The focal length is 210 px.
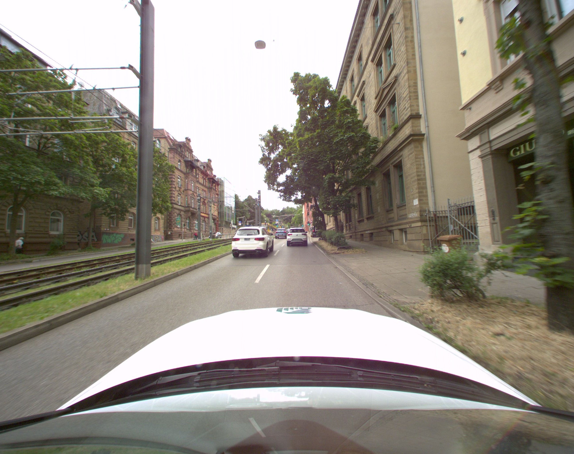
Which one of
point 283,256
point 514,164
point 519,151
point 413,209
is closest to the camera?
point 519,151

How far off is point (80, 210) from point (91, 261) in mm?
20987

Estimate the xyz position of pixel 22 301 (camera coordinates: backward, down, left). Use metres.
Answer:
(-4.65, 1.61, 5.82)

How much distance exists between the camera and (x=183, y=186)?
4578 centimetres

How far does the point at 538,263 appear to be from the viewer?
2266 millimetres

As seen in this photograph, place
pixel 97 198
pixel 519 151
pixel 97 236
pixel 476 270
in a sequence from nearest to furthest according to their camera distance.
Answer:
pixel 476 270 < pixel 519 151 < pixel 97 198 < pixel 97 236

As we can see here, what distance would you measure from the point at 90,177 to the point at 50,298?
1679cm

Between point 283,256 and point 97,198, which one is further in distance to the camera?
point 97,198

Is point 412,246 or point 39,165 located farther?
point 39,165

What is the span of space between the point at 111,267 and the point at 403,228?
13528 millimetres

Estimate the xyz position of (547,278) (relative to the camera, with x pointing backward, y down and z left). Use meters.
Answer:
(-2.22, 0.53, -2.65)

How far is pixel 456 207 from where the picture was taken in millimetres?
7487

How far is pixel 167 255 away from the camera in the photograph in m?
12.5

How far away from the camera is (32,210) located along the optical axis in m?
18.9

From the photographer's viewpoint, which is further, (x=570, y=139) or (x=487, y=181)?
(x=487, y=181)

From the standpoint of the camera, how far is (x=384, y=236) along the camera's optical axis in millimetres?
12980

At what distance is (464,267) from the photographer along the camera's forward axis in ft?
10.4

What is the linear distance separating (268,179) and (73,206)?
21.6 meters

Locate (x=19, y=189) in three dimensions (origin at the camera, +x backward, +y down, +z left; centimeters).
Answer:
(-1496, -250, 1895)

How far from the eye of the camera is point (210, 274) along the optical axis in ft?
24.2

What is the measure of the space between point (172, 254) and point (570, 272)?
15.3m

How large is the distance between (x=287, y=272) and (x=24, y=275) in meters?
8.85

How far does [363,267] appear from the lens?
24.8ft
